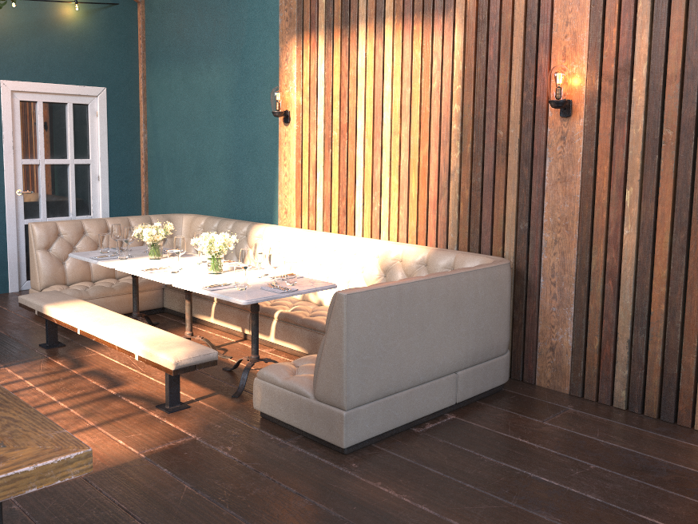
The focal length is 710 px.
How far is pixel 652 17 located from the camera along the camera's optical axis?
13.3 ft

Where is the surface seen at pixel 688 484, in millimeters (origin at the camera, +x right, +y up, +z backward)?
(1629, -1064, -3450)

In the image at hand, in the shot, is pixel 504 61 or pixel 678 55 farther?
pixel 504 61

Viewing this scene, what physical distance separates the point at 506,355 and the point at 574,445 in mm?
912

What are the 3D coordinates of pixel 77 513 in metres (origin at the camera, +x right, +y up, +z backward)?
(-1.17, -1.08, -3.09)

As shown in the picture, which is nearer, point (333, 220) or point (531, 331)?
point (531, 331)

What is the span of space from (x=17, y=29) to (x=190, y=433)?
17.3 feet

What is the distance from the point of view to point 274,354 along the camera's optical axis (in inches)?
214

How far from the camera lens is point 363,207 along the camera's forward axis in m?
5.81

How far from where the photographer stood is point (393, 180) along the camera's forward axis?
553 cm

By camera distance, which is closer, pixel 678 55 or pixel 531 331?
pixel 678 55

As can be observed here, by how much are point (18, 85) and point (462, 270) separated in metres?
5.42

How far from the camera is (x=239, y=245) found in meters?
6.63

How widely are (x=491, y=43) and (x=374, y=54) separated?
110 cm

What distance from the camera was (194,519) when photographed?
120 inches

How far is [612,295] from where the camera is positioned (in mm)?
4364

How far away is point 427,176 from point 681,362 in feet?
7.05

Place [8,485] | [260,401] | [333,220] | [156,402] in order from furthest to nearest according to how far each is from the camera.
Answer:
[333,220] > [156,402] > [260,401] > [8,485]

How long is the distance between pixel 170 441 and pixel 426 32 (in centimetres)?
333

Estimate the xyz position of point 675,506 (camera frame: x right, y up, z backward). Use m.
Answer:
(1.46, -1.10, -3.24)

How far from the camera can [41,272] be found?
249 inches

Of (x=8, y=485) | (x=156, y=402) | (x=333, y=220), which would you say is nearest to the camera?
(x=8, y=485)

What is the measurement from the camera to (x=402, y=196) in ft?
18.0
